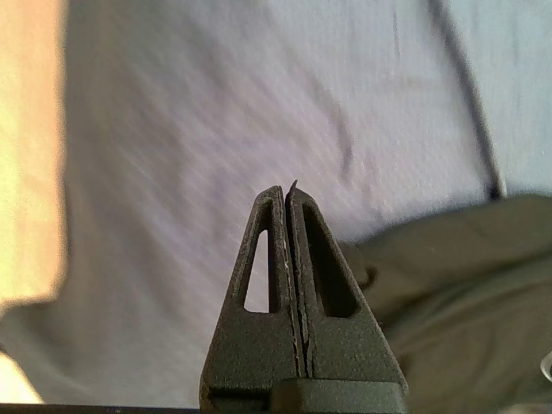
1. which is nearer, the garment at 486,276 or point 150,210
Point 150,210 is the nearer one.
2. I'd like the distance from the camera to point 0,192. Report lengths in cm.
That's 61.0 centimetres.
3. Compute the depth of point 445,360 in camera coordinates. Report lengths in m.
0.319 metres or so.
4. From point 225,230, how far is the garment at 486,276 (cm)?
About 22.5 centimetres apart.
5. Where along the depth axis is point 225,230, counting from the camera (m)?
Close to 0.212 metres.
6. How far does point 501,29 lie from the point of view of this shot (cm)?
Around 32.9 centimetres.
